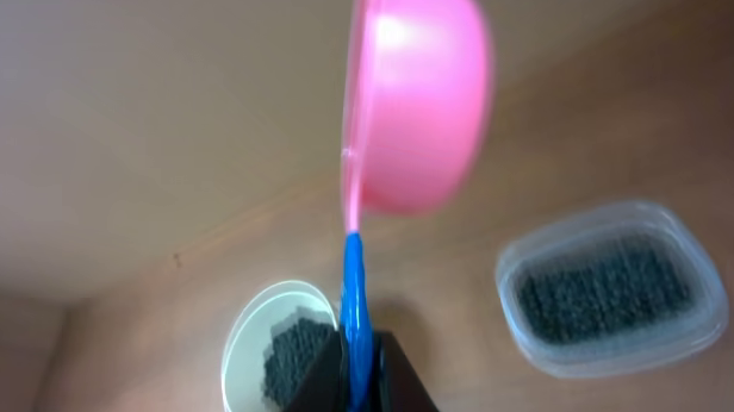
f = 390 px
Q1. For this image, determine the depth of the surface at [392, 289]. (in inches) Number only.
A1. 20.3

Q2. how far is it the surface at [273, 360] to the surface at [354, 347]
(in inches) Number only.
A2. 18.1

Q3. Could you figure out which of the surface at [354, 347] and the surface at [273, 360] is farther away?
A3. surface at [273, 360]

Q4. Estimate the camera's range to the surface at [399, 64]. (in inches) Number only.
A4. 3.8

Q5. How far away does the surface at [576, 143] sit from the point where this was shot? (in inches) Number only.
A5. 19.0

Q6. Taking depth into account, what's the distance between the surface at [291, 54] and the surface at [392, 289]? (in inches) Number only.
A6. 13.2

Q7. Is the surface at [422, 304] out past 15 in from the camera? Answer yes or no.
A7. Yes

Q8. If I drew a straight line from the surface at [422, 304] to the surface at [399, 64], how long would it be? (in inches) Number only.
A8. 16.7

